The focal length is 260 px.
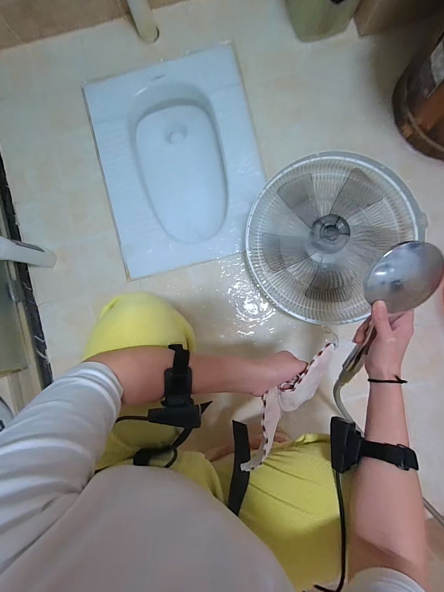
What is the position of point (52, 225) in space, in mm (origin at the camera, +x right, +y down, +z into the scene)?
(-483, -203, 727)

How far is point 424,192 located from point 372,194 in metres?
0.139

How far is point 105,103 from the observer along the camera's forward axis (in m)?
0.742

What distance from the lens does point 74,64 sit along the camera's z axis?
744 millimetres

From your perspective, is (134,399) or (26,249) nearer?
(134,399)

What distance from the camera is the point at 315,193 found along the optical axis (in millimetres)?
680

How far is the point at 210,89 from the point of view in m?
0.732

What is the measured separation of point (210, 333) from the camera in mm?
706

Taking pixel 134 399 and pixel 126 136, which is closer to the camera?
pixel 134 399

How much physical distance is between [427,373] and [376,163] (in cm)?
58.3

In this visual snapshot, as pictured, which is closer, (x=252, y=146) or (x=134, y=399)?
(x=134, y=399)

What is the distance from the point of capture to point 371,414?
1.211 ft

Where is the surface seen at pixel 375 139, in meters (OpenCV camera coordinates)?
(0.421, -0.431, 0.701)

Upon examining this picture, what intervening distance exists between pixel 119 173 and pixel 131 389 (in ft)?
2.155

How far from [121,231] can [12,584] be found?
2.314ft

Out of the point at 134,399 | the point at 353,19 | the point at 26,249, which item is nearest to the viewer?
the point at 134,399

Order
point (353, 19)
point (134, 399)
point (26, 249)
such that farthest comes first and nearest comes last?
point (353, 19)
point (26, 249)
point (134, 399)

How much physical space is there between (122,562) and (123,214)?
0.727 m

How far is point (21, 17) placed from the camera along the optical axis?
0.704m

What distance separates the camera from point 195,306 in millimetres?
704

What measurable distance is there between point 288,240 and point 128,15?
2.611 ft

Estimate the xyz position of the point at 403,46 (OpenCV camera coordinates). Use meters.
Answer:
(0.457, -0.631, 0.645)

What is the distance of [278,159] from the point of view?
0.702 metres
